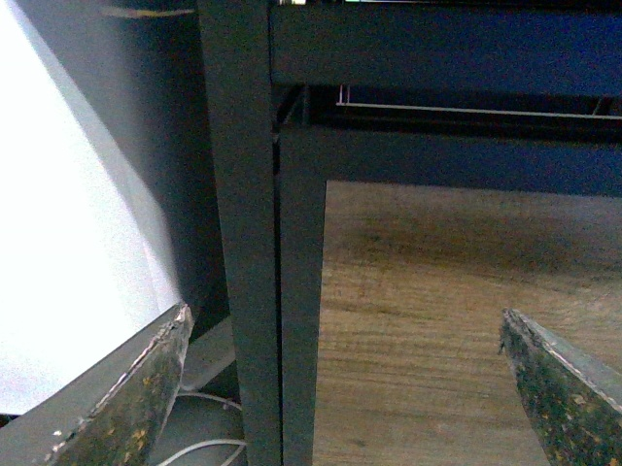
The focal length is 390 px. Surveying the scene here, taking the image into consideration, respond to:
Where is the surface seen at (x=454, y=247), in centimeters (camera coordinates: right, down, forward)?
(9.7, 0.7, 26.2)

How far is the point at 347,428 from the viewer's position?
38.9 cm

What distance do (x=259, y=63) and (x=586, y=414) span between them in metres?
0.187

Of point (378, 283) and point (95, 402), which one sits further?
point (378, 283)

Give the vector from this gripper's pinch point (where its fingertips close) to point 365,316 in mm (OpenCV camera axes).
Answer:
(35, 40, 202)

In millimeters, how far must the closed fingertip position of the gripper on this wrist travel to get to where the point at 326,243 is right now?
168

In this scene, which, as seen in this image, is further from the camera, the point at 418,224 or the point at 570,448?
the point at 418,224

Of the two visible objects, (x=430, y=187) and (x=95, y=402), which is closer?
(x=95, y=402)

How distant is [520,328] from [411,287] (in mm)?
194

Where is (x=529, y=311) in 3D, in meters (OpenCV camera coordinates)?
(0.162, 0.055, 0.286)

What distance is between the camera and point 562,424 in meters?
0.079

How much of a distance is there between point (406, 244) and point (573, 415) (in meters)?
0.192

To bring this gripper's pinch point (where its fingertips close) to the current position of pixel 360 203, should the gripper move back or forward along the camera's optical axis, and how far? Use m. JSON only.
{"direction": "forward", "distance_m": 0.148}

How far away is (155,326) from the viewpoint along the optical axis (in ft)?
0.283

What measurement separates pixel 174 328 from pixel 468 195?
0.675 ft

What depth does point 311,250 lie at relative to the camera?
26.3cm

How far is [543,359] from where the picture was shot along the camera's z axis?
83mm

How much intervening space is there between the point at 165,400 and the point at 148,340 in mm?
17

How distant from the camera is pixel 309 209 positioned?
246 mm

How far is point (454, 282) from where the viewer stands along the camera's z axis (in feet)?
0.912

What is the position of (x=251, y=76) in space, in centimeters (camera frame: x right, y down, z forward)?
(-3.0, -8.2, 19.6)

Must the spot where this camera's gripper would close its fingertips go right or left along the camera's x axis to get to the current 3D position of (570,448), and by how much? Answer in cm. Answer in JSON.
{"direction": "right", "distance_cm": 4.3}

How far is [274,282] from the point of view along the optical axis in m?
0.279

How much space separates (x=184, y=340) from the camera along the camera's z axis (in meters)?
0.097

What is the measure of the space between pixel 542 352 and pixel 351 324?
0.761 feet
